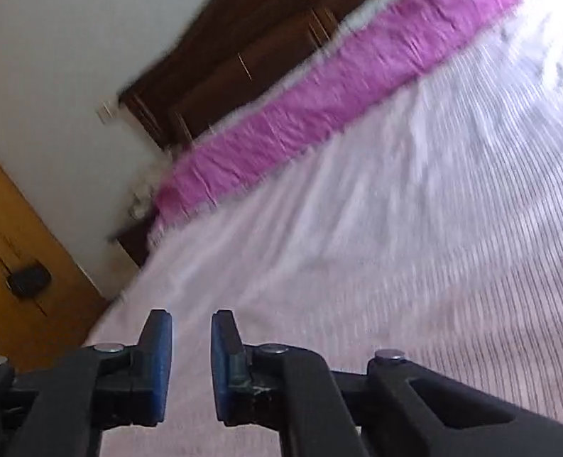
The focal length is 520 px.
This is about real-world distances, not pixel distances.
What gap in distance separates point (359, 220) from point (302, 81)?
0.815 m

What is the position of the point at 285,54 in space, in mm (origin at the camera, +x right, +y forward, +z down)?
(27, 2011, -681)

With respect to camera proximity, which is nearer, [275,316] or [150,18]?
[275,316]

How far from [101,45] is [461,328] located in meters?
2.219

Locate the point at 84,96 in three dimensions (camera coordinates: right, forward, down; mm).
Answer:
(-940, 2384, -639)

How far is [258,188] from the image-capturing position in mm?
1551

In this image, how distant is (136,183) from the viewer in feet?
7.987

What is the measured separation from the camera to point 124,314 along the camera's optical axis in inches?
51.11

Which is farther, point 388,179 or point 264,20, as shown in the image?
point 264,20

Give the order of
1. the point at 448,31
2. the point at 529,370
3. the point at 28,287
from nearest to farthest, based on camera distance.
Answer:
the point at 529,370, the point at 448,31, the point at 28,287

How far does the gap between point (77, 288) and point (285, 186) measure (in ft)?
6.128

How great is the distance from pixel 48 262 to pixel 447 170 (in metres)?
2.426

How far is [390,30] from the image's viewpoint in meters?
1.514

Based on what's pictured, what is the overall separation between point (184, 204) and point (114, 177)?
1051mm

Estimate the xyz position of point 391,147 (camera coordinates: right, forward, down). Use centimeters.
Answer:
(23.9, 111.6, -16.9)

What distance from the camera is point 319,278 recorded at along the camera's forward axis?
81.0cm

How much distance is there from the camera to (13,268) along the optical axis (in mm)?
2486

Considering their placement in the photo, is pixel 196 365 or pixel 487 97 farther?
pixel 487 97

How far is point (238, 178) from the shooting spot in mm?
1595

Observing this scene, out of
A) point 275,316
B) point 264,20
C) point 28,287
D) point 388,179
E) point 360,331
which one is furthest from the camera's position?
point 28,287

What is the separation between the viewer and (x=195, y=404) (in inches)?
27.37

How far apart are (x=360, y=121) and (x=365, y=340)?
96.8cm

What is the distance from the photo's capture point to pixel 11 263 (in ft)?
8.156
